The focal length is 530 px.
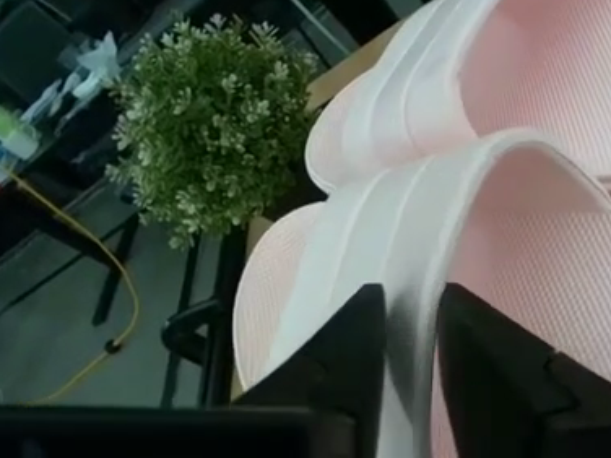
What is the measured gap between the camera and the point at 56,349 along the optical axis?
301.7 centimetres

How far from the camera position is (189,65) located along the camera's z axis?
0.39 metres

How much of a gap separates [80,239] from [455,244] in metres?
3.12

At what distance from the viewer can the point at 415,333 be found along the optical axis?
0.10m

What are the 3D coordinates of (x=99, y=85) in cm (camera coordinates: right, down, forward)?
(-70.5, -49.9, 189.5)

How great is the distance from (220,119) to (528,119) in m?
0.26

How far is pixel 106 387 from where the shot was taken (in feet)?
8.04

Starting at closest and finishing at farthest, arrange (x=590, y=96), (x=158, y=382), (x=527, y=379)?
(x=527, y=379) → (x=590, y=96) → (x=158, y=382)

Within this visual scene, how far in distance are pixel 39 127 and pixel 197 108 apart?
2.13 metres

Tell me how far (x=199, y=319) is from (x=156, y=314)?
2.09 metres

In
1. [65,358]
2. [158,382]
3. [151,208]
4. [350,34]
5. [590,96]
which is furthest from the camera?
[65,358]

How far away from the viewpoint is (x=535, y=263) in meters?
0.13

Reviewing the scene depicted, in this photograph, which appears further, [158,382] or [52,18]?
[52,18]

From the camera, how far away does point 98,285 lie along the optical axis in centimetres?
314.0

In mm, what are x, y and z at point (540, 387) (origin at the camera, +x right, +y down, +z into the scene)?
(28, 19, 61)

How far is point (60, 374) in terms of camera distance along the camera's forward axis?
281.0 cm

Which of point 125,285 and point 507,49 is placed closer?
point 507,49

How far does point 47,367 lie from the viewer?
2.96 metres

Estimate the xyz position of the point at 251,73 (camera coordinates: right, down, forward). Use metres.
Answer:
(-0.040, -0.118, 0.404)

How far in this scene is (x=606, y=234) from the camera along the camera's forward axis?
124mm

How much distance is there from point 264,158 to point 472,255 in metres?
0.27

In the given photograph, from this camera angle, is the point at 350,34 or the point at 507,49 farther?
the point at 350,34
